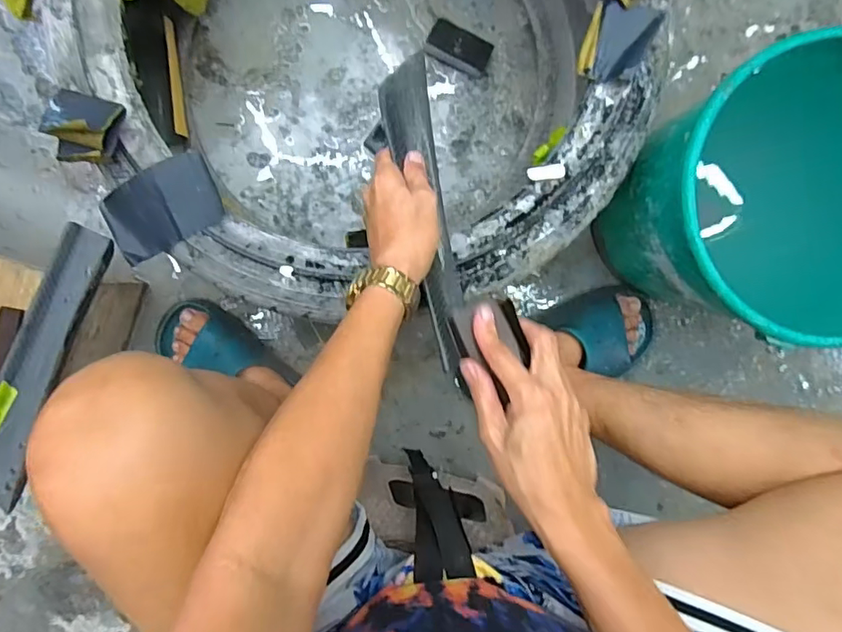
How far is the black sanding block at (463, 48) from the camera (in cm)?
69.9
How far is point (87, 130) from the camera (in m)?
0.453
